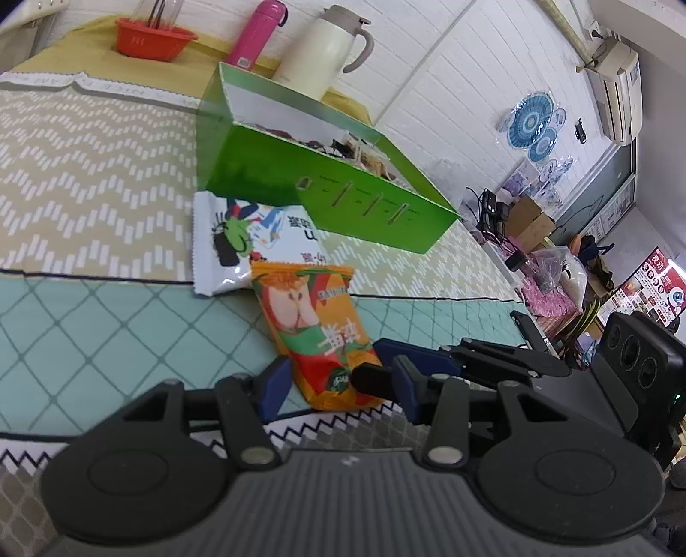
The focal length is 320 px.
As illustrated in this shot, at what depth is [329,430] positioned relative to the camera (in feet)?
0.510

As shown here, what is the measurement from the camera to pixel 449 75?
2.755ft

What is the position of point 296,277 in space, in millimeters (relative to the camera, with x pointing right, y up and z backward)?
(-31, 4, -170)

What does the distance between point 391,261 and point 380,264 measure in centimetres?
2.3

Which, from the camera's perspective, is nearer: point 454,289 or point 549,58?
point 454,289

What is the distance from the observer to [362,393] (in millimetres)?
165

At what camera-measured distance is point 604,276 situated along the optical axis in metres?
2.072

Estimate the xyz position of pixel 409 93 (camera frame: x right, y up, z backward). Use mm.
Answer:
(173, 592, -852)

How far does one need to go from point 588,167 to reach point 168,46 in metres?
2.441

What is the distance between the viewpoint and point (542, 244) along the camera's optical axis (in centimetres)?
164.6

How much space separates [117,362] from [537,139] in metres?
1.706

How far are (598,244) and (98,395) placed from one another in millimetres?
4224

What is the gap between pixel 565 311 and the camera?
144.2cm

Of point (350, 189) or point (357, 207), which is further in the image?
point (357, 207)

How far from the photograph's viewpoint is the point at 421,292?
0.324m

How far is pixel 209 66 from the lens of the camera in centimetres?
50.5
